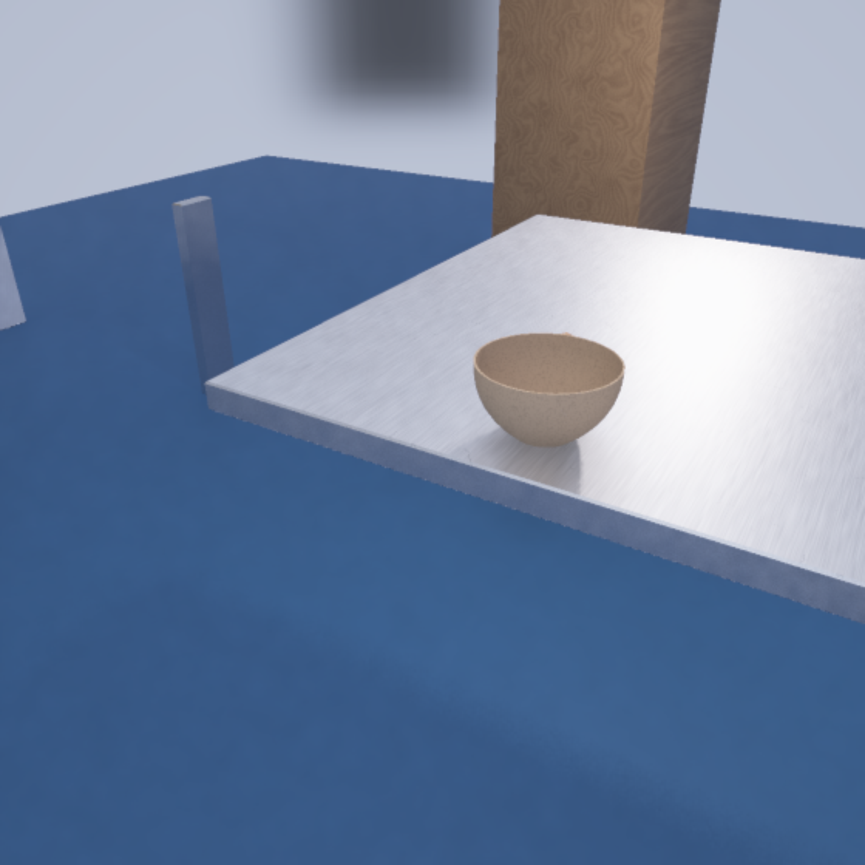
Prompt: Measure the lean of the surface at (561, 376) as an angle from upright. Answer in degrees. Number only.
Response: 28

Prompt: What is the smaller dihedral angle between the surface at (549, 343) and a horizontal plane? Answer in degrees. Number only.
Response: 86

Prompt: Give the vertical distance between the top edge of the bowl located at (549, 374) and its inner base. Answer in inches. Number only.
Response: 2.4

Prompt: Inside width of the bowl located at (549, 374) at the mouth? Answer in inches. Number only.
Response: 4.4

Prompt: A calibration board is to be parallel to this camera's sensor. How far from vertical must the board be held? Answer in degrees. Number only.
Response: 29

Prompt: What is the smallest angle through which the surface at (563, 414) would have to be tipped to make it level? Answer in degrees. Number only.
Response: 78

